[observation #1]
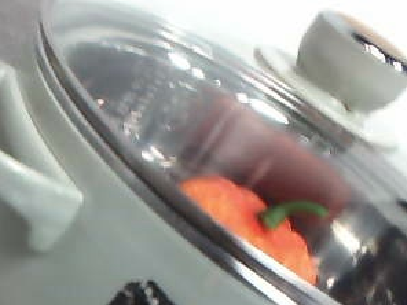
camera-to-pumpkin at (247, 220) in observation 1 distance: 291 mm
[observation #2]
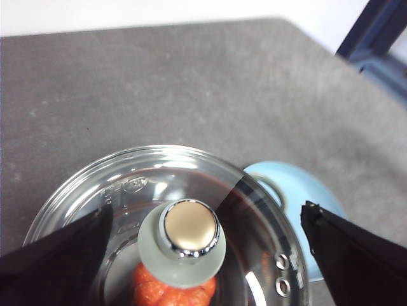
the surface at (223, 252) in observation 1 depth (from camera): 173 mm
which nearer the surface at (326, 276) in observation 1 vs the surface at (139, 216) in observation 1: The surface at (139, 216) in observation 1
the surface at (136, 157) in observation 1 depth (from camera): 179 mm
